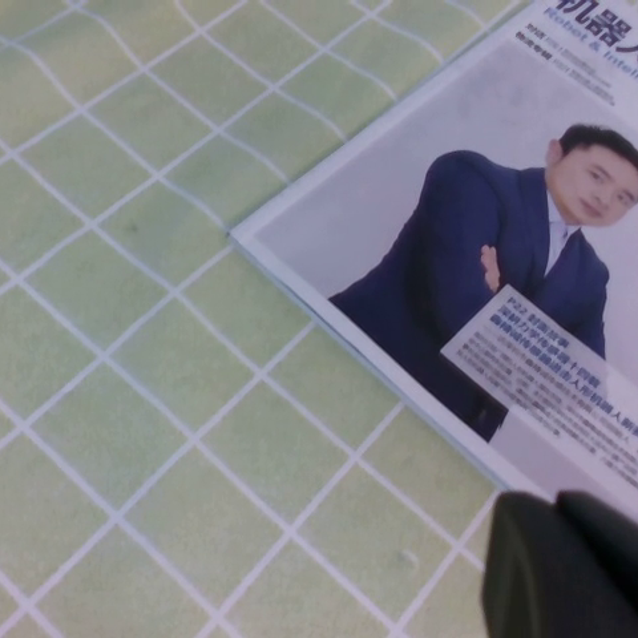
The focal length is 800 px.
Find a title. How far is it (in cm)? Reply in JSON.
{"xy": [606, 28], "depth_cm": 42.8}
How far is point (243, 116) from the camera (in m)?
0.365
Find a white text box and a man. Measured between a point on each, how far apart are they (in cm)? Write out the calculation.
White text box: pixel (557, 386), depth ≈ 32.9 cm
Man: pixel (471, 253), depth ≈ 35.1 cm
Offset across the image ≈ 6.3 cm
Depth offset = 35.1 - 32.9 = 2.2 cm
Total distance = √(offset across the image² + depth offset²) = √(6.3² + 2.2²) = 6.7 cm
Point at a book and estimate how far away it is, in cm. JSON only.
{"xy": [378, 200], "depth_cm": 35.6}
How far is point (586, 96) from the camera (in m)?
0.403
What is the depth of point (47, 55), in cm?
36.2
